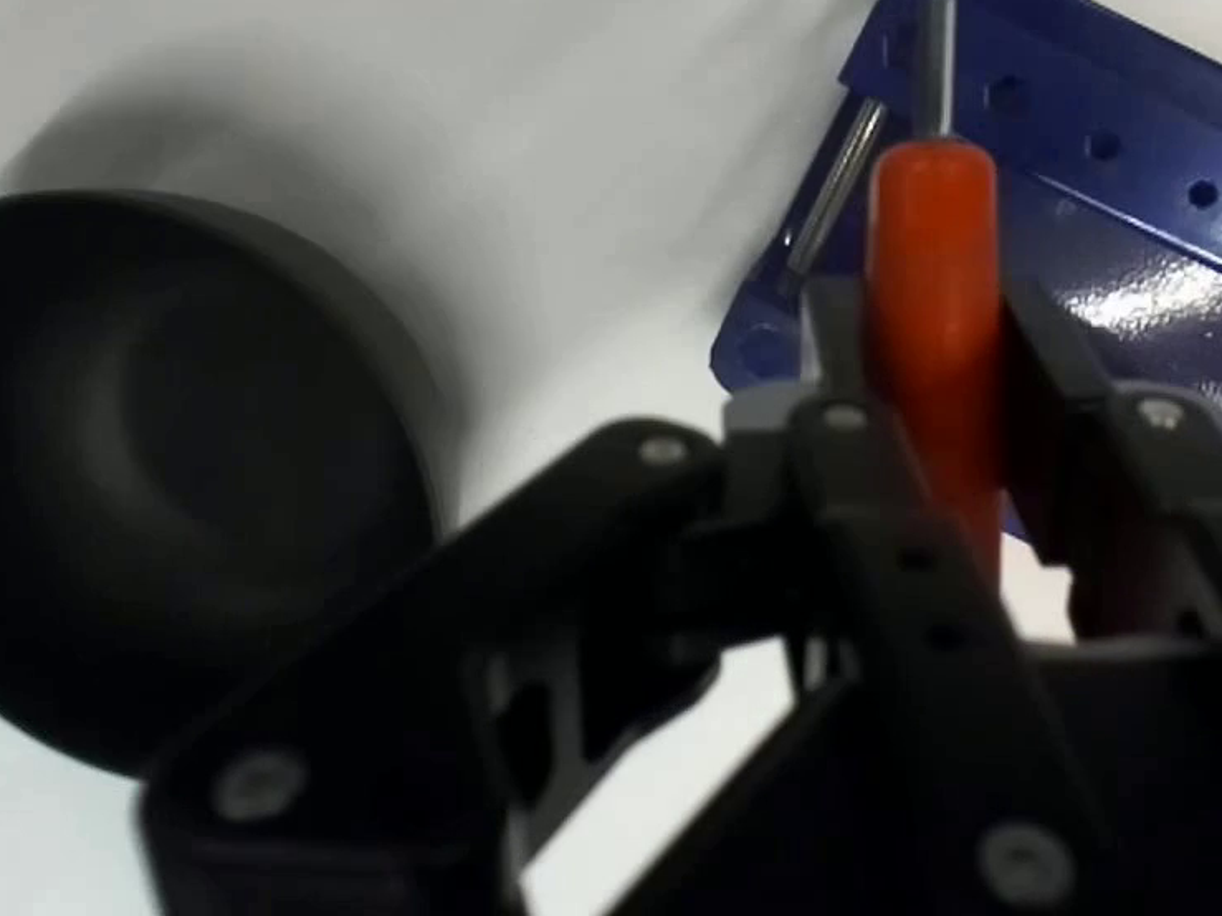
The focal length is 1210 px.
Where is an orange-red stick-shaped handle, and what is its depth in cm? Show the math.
Pixel: (933, 238)
Edges: (865, 288), (999, 285)
Size in the image = √((999 - 865)² + (288 - 285)²) = 134 px
Actual size ≈ 1.7 cm
Distance from the camera = focal length × actual size / size in the image = 1210 × 1.7 / 134 = 15.4 cm
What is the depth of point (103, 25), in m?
0.366
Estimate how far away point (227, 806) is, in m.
0.075
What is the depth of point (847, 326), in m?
0.155
